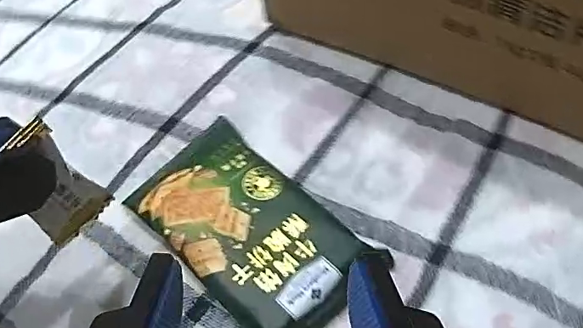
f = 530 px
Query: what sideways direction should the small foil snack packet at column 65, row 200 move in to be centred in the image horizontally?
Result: right
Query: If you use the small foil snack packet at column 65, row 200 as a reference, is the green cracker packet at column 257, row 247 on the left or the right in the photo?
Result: right
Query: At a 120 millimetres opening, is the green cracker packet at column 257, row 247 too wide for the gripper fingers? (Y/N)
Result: N
